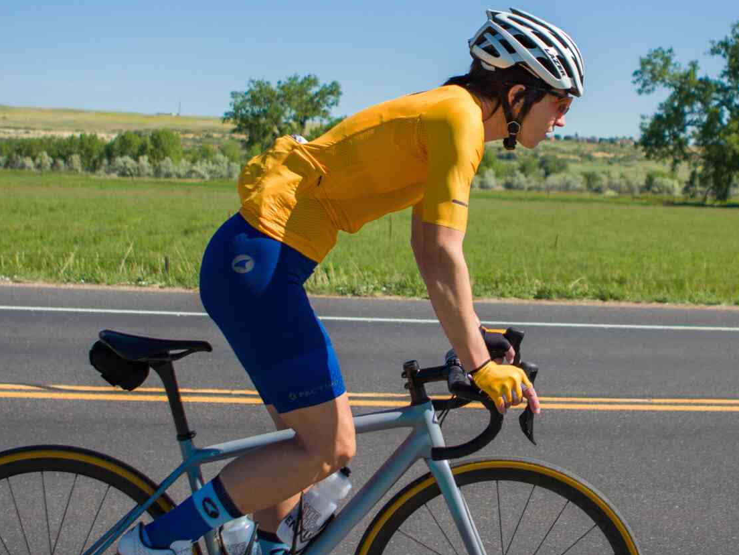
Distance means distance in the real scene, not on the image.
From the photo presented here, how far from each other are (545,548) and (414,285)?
10072mm

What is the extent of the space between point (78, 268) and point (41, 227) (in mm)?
16677

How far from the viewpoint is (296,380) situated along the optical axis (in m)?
2.70

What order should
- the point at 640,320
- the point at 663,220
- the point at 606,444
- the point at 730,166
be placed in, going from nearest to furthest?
the point at 606,444 → the point at 640,320 → the point at 663,220 → the point at 730,166

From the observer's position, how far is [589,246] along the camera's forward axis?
30.8m

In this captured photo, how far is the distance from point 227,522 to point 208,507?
3.5 inches

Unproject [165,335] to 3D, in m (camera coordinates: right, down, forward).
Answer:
(-1.97, 0.56, 9.98)

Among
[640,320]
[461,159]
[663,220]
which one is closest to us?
[461,159]

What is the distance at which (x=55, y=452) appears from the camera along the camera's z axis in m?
2.91

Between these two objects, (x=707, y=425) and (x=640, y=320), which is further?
(x=640, y=320)

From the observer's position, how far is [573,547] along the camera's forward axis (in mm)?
2954

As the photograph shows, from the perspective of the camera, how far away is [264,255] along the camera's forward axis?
8.83ft

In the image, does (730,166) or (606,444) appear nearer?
(606,444)

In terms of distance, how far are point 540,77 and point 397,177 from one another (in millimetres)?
489

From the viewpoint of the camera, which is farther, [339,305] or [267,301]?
[339,305]

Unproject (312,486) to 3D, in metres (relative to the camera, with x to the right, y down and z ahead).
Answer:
(-0.15, 0.60, 2.87)

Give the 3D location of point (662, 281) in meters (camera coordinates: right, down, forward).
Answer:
(4.99, 0.07, 16.21)

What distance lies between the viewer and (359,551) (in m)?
2.90

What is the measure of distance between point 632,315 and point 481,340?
9353 mm

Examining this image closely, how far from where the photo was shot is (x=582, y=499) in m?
2.79

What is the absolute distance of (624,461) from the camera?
557 cm

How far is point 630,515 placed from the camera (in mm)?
4708

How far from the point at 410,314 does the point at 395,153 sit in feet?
26.7
